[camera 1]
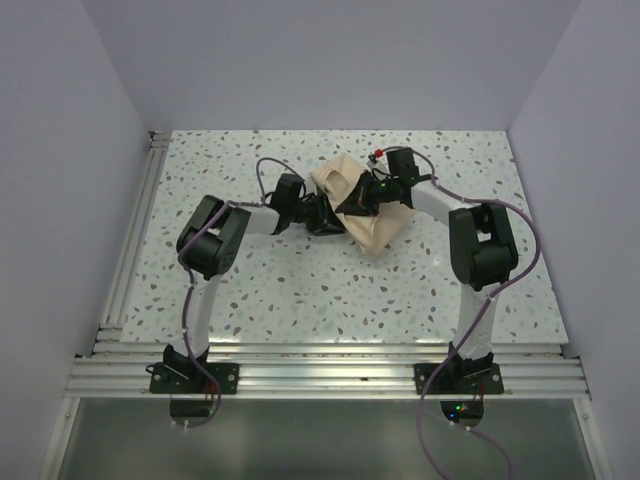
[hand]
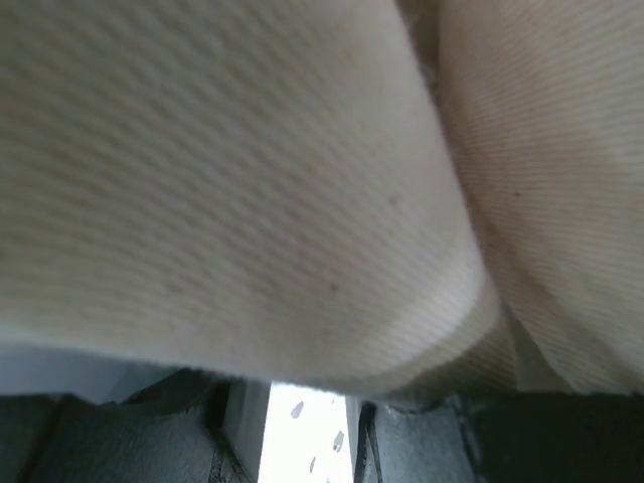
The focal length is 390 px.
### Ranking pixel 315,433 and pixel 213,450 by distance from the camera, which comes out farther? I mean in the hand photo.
Pixel 315,433.

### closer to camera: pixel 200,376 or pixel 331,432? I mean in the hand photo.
Pixel 200,376.

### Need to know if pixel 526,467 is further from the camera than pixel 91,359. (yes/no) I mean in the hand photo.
No.

